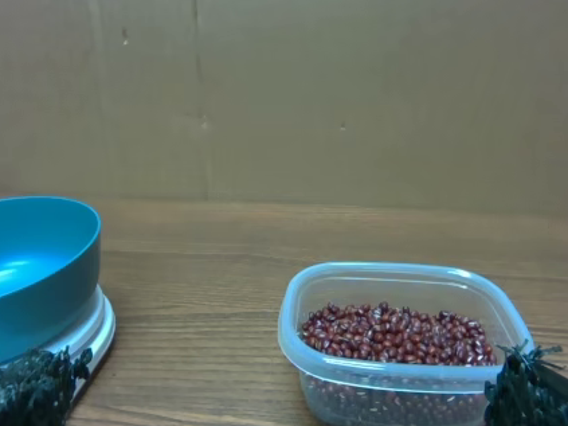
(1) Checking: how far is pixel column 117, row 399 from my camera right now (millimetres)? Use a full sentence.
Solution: Pixel column 117, row 399 appears at a camera distance of 318 millimetres.
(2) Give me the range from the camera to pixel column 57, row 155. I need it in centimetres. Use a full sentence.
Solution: The camera sees pixel column 57, row 155 at a depth of 65.2 centimetres.
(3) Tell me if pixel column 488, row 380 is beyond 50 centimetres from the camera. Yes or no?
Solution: No
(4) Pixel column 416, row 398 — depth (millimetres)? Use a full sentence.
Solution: The range from the camera to pixel column 416, row 398 is 254 millimetres.
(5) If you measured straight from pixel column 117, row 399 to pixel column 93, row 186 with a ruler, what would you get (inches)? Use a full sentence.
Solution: The 3D distance between pixel column 117, row 399 and pixel column 93, row 186 comes to 16.8 inches.
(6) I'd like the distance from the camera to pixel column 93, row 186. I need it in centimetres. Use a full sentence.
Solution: The camera is separated from pixel column 93, row 186 by 66.6 centimetres.
